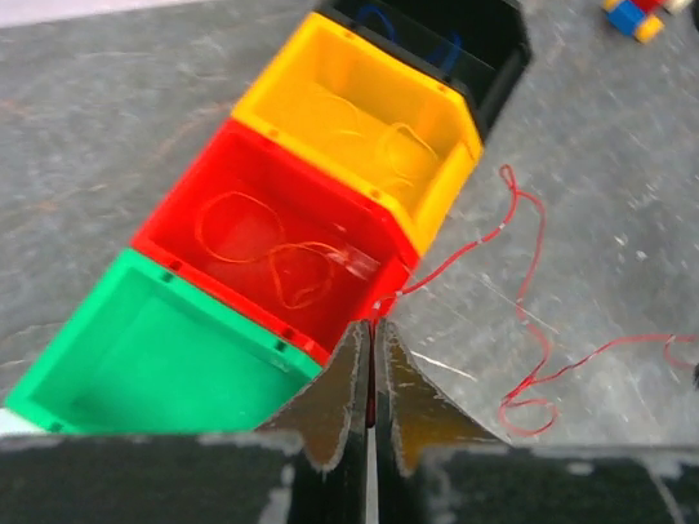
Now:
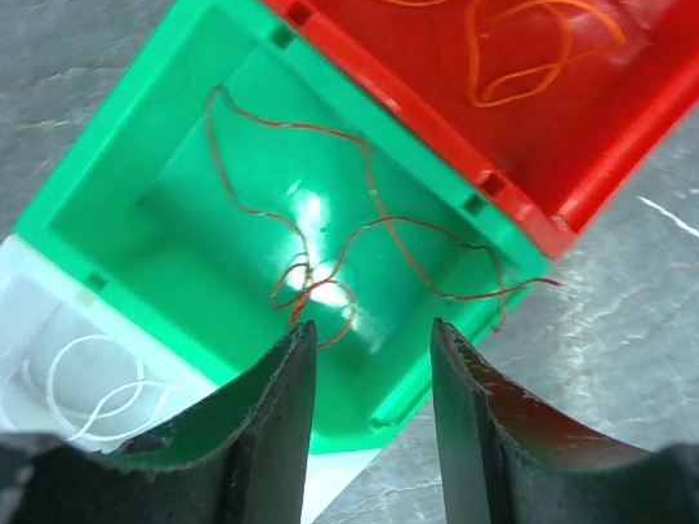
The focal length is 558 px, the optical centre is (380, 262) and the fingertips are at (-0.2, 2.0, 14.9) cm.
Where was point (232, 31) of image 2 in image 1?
[140, 283]
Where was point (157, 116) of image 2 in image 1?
[97, 332]
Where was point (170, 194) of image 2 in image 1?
[99, 390]
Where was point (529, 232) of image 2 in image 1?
[317, 359]
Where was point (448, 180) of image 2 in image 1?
[263, 334]
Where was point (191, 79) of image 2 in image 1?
[117, 312]
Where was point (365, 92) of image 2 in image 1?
[215, 298]
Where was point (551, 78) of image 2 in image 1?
[327, 287]
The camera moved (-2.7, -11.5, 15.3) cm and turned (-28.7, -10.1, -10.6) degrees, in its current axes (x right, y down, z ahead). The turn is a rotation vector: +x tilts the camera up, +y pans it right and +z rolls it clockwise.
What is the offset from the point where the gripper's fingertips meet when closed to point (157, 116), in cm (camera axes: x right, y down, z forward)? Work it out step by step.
Match in image 1: (97, 332)
Lens distortion: small
Without the rotation = (97, 332) rotated by (28.7, 10.1, 10.6) degrees = (213, 1)
Disparity in y = 1 - 116 = -115 px
Pixels from centre = 1 - 262 = -261 px
Depth = (focal length · move down - pixels from centre · move ahead) / disparity = (558 · (-11.5) - (-261) · 15.3) / (-115) = (-6417 - (-3993.3)) / (-115) = -2423.7 / (-115) = 21.1 cm
Right of the camera = (x - centre x) · depth / focal length = (157 - 380) · 21.1 / 558 = -8.4 cm
Down from the camera = (y - centre y) · depth / focal length = (116 - 262) · 21.1 / 558 = -5.5 cm
Offset = (right, down, depth) - fingertips = (-8.4, -5.5, 21.1) - (-0.2, 2.0, 14.9) = (-8.2, -7.5, 6.2) cm
Is that point where the fingertips would close? no
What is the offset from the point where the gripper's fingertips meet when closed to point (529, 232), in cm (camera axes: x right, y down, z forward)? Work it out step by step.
Match in image 1: (317, 359)
Lens distortion: small
Without the rotation = (317, 359) rotated by (28.7, 10.1, 10.6) degrees = (426, 68)
Disparity in y = 68 - 232 = -164 px
Pixels from centre = 68 - 262 = -194 px
Depth = (focal length · move down - pixels from centre · move ahead) / disparity = (558 · (-11.5) - (-194) · 15.3) / (-164) = (-6417 - (-2968.2)) / (-164) = -3448.8 / (-164) = 21.0 cm
Right of the camera = (x - centre x) · depth / focal length = (529 - 380) · 21.0 / 558 = 5.6 cm
Down from the camera = (y - centre y) · depth / focal length = (232 - 262) · 21.0 / 558 = -1.1 cm
Offset = (right, down, depth) - fingertips = (5.6, -1.1, 21.0) - (-0.2, 2.0, 14.9) = (5.8, -3.1, 6.1) cm
Is that point where the fingertips would close? no
